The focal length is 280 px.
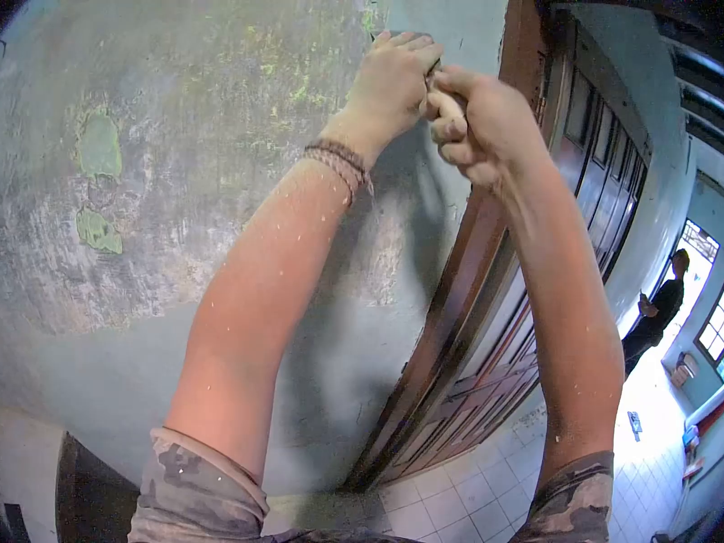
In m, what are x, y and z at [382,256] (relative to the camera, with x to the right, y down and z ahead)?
(0.030, -0.021, 0.406)

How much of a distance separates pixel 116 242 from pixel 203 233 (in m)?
0.13

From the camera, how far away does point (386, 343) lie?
0.52 m

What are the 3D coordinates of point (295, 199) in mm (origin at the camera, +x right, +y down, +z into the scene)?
(-46, -51, 188)

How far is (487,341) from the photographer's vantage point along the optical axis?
558 mm

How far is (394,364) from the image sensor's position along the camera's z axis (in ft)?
1.85

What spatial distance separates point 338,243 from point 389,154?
137 mm

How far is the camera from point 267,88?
0.24 meters

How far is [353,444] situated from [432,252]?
659mm

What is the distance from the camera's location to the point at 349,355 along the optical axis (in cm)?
51.3

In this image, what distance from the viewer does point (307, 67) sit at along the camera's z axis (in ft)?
0.79

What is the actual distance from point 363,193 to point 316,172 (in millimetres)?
161

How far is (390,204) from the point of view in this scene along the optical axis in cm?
36.6

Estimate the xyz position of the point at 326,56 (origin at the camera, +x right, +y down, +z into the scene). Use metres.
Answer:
(-0.037, -0.238, 0.238)

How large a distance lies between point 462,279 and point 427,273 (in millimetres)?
73

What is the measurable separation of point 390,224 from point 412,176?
7.3cm

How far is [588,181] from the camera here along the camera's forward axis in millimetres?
411

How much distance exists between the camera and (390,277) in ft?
1.41
